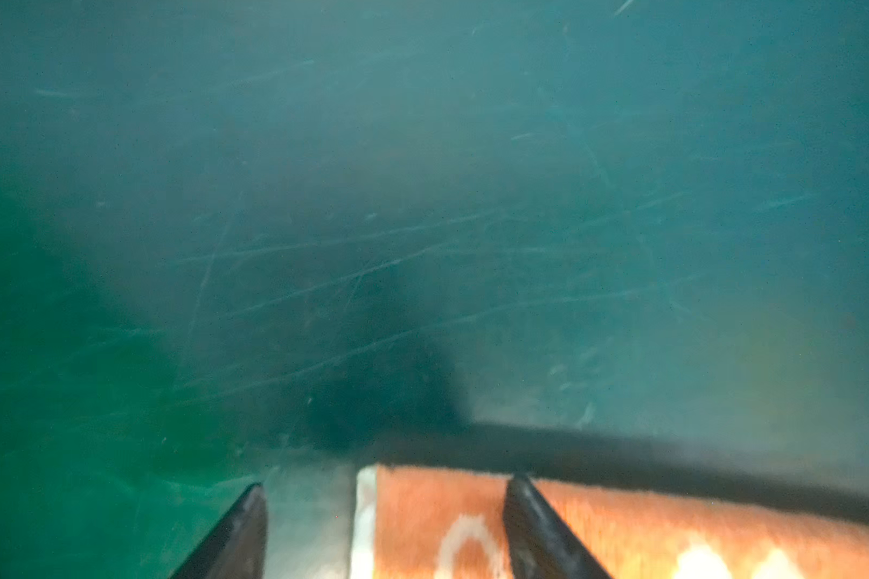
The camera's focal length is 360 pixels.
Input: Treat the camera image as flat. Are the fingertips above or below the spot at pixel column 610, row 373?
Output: Below.
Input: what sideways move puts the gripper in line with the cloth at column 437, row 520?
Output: 0.015 metres to the right.
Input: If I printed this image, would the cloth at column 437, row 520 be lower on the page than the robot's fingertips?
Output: Yes.
